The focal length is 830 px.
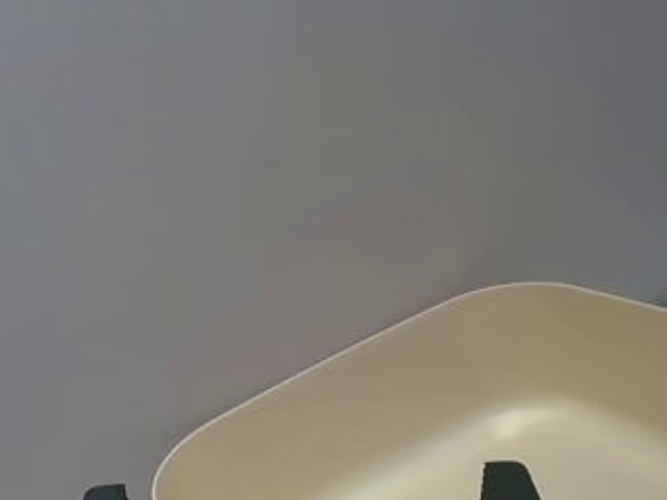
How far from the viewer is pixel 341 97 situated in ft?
1.345

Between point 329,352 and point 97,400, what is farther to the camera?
point 329,352

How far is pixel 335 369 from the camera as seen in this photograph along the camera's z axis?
42.7 cm

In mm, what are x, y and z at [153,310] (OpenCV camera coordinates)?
(-84, 28, 376)

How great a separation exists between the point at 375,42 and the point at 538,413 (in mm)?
219

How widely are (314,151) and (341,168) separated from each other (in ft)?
0.059

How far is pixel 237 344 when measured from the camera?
1.321ft

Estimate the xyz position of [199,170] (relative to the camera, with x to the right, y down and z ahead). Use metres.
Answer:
(-0.061, -0.036, 0.378)

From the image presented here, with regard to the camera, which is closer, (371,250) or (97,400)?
(97,400)

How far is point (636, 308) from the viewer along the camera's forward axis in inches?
15.96

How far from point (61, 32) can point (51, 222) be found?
7.7 cm

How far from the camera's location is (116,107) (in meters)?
0.352

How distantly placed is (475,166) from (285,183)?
4.62 inches

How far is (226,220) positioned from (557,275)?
0.729 feet

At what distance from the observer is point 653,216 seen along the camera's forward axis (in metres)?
0.541

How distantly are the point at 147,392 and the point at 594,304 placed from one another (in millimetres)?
228

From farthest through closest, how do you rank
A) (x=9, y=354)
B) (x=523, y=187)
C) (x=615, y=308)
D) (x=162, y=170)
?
(x=523, y=187) > (x=615, y=308) > (x=162, y=170) > (x=9, y=354)

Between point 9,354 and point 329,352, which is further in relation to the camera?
point 329,352

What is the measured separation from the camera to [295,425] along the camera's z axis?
0.414 metres

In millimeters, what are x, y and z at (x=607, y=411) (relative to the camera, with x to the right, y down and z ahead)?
(144, 85, 439)

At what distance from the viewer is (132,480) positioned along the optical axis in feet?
1.256

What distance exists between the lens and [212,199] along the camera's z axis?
383 mm

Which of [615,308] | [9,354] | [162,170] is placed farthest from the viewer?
[615,308]
